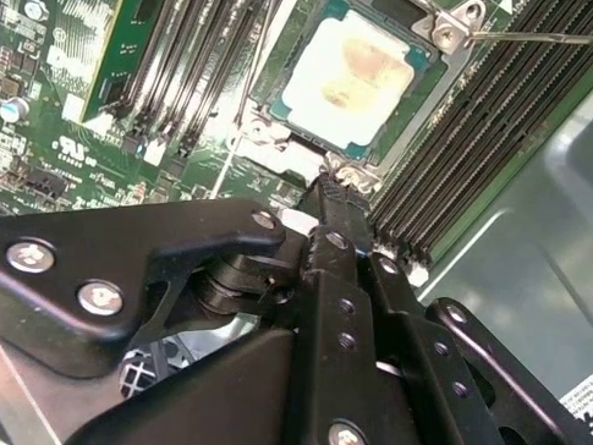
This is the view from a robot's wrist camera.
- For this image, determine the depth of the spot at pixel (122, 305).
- about 70 millimeters
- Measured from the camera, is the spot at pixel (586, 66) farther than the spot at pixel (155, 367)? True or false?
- false
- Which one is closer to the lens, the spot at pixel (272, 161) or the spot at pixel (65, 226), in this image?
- the spot at pixel (65, 226)
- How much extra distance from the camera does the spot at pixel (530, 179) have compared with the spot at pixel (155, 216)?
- about 122 millimeters
